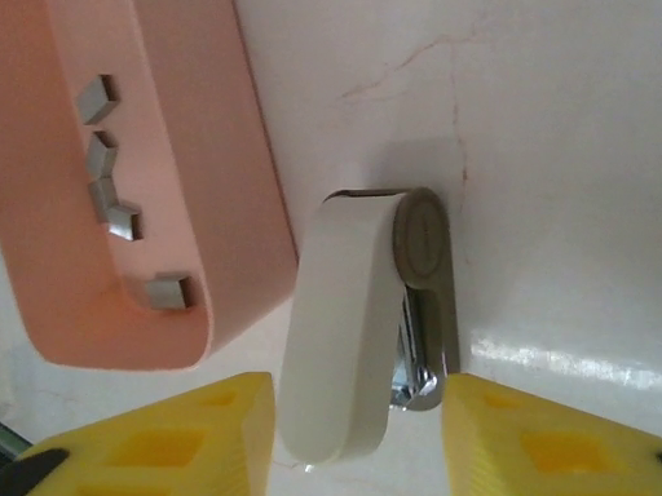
Give the lateral move that would center the gripper on the pink tray at (241, 98). No need to be exact. Answer: Left by 4 centimetres
How much farther forward along the approach axis is the pink tray at (241, 98) than the fingertips? No need to be exact. Answer: ~9 centimetres
